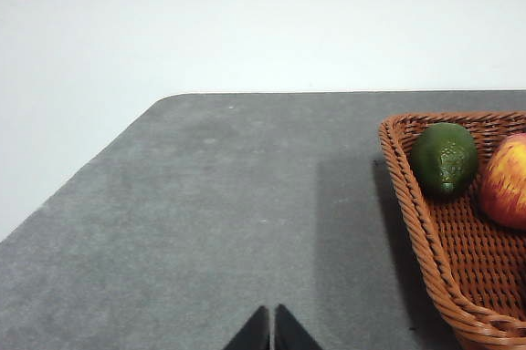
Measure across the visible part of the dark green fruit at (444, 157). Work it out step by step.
Physical size ≈ 7.0 cm
Edge pixels: (428, 125), (462, 192)
Size in the image = √((462 − 428)² + (192 − 125)²) = 75 px
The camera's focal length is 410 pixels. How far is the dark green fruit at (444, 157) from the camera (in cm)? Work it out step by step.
Distance = focal length × physical size / size in the image = 410 × 7.0 / 75 = 38.3 cm
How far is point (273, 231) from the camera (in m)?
0.362
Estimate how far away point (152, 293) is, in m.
0.300
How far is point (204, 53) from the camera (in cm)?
67.9
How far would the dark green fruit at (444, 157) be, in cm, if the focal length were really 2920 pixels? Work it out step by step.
Distance = focal length × physical size / size in the image = 2920 × 7.0 / 75 = 272.5 cm
